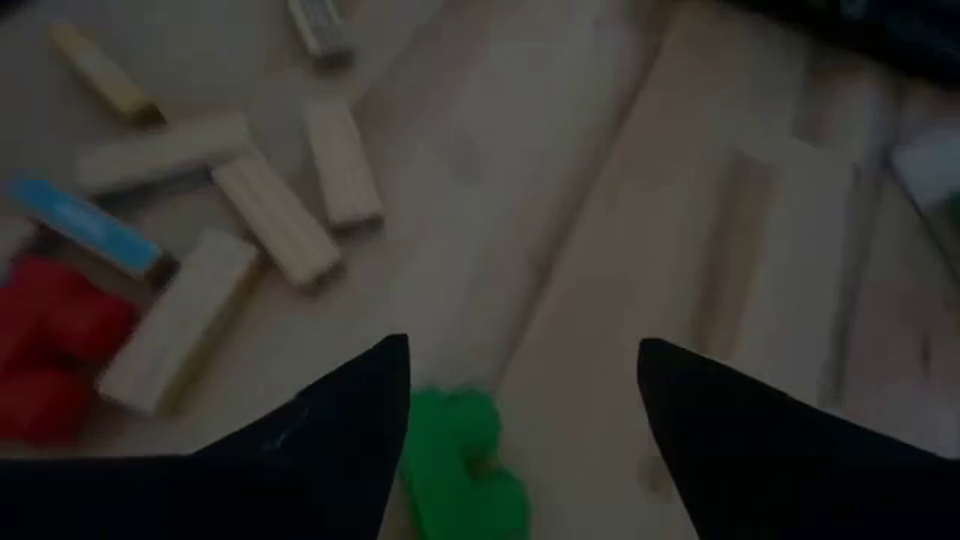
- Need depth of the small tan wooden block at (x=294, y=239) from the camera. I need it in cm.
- 23.0 centimeters
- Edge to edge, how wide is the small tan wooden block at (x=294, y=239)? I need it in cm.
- 2.5 centimeters
